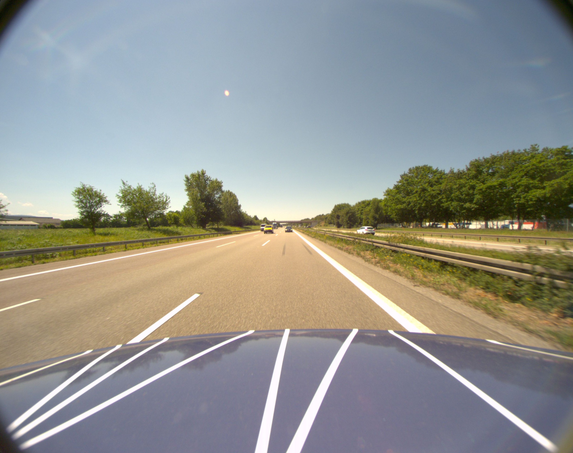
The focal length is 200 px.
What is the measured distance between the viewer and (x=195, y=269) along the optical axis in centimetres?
830

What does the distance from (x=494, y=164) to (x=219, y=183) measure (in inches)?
2324

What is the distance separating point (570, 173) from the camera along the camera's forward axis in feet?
85.3

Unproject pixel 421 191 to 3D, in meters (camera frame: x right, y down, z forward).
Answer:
(32.45, -8.92, 48.91)

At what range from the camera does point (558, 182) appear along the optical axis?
1023 inches

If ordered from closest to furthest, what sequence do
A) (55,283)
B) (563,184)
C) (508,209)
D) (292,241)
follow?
(55,283) < (292,241) < (563,184) < (508,209)

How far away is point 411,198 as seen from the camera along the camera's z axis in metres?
52.6

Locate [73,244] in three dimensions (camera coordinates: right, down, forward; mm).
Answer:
(-15079, 1105, 14187)

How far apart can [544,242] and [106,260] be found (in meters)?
34.2

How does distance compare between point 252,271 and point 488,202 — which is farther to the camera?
point 488,202

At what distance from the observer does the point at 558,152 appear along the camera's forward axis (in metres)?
29.9

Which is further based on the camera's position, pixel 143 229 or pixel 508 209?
pixel 508 209

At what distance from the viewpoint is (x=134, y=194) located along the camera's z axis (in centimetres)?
2736

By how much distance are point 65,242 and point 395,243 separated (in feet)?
67.0

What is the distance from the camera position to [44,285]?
656 centimetres

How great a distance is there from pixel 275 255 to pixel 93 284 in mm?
7463

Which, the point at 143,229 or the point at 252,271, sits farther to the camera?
the point at 143,229

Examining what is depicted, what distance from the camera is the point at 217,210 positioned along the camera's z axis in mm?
50048

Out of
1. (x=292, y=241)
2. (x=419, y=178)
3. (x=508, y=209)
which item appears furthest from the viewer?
(x=419, y=178)

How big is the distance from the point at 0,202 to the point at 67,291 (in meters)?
15.4

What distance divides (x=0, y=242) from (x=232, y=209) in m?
65.3

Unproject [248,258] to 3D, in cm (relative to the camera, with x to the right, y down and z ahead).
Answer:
(-207, 156, 1063)

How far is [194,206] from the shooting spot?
146ft
